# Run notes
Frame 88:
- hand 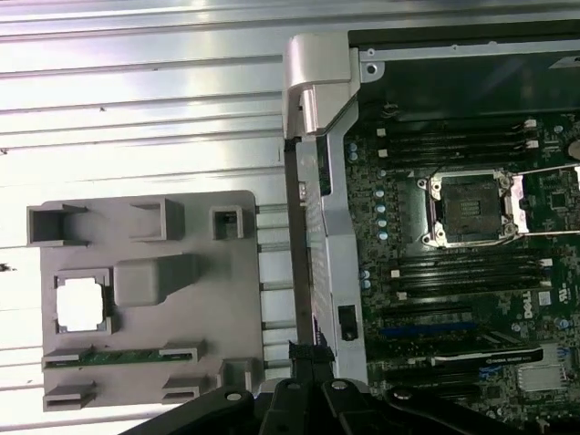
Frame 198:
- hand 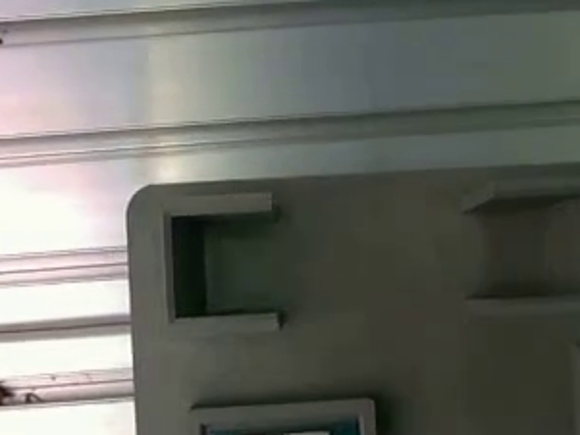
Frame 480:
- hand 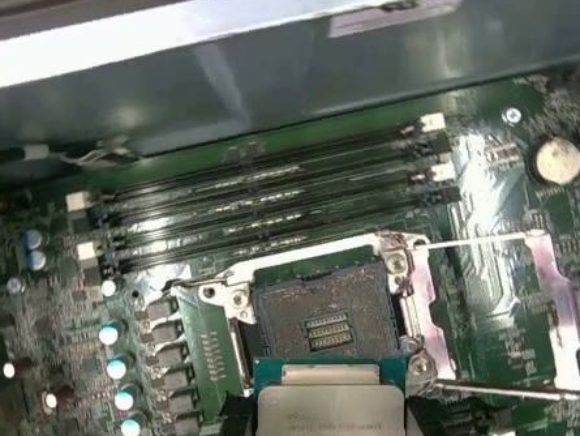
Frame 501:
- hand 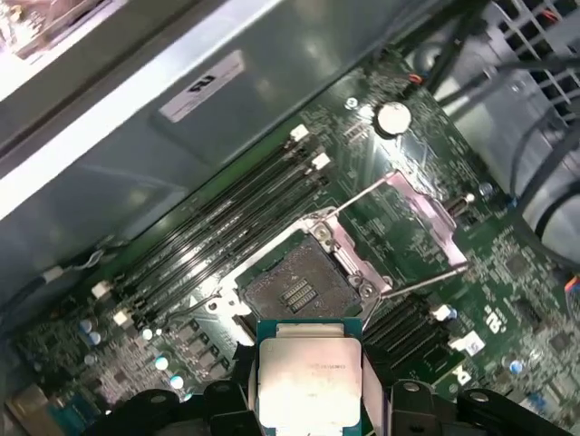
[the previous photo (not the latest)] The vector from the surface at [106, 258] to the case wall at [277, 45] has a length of 0.133 m.
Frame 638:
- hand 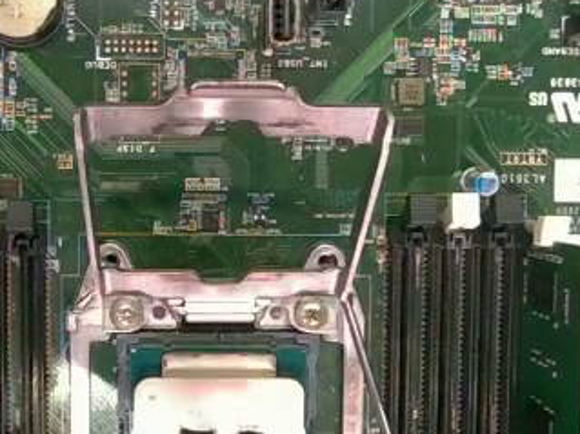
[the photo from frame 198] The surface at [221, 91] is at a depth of 0.257 m.
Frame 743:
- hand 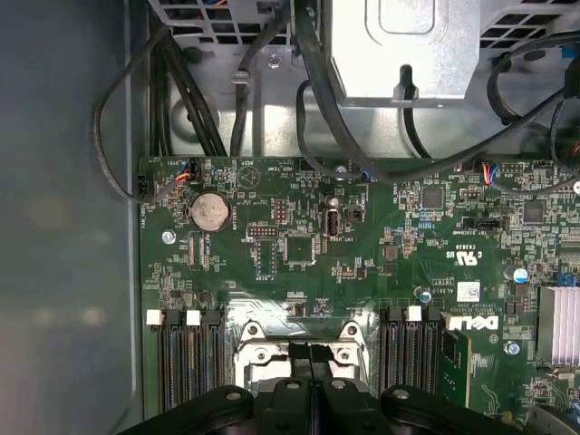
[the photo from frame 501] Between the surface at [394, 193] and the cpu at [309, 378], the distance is 0.128 m.
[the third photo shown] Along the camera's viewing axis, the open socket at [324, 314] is 0.225 m out.
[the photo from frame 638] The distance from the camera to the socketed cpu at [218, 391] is 0.180 m.
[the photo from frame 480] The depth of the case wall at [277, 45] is 0.117 m.
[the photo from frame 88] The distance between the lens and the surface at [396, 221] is 0.358 m.
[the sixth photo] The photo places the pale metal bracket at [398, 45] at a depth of 0.115 m.
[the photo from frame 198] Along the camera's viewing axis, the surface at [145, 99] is 0.257 m out.
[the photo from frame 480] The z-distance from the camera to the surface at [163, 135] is 0.201 m.
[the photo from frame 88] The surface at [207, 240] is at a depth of 0.365 m.
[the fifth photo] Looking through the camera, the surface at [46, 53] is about 0.177 m away.
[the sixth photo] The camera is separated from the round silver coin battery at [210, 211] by 0.195 m.
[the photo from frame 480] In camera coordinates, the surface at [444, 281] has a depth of 0.228 m.
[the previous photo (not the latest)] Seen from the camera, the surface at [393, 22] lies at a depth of 0.190 m.
